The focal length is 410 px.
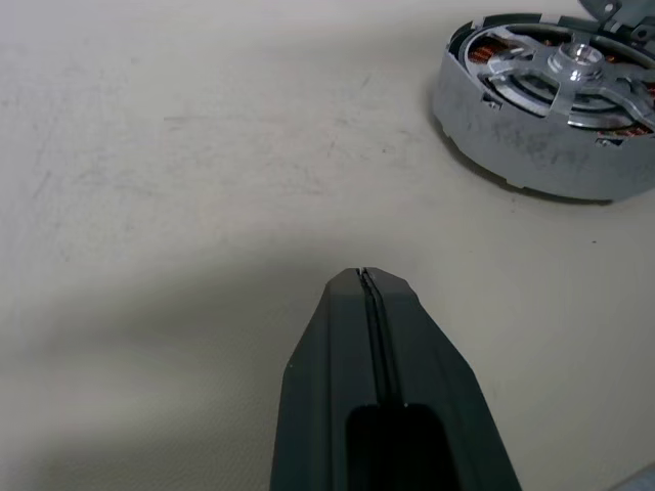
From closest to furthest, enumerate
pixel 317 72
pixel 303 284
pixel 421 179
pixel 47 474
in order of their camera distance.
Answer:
pixel 47 474, pixel 303 284, pixel 421 179, pixel 317 72

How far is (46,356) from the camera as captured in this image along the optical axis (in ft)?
0.320

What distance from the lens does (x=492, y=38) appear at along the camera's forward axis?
158mm

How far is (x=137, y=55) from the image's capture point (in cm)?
19.5

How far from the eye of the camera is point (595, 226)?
13.3 cm

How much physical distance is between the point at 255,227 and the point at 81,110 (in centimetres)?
10.0

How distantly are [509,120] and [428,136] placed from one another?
36 millimetres

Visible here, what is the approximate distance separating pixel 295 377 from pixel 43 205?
11.4 centimetres

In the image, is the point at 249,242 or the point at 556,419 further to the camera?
the point at 249,242

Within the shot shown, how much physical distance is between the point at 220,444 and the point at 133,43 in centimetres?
20.2

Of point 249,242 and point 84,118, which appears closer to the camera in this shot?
point 249,242

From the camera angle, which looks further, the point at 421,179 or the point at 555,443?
the point at 421,179

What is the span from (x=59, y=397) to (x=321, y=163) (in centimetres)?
10.5

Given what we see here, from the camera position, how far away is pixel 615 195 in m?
0.135

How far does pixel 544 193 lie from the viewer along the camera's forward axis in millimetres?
143

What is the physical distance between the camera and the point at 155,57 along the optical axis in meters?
0.195

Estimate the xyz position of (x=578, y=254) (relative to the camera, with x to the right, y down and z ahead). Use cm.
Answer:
(7.9, 0.2, 12.5)

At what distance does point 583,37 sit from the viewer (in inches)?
6.20

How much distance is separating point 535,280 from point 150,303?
0.109 meters

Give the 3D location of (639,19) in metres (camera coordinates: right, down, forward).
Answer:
(0.120, -0.087, 0.152)

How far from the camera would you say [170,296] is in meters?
0.110

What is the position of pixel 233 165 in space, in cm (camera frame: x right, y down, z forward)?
(-3.3, -3.0, 14.5)

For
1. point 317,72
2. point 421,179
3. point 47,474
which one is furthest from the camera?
point 317,72
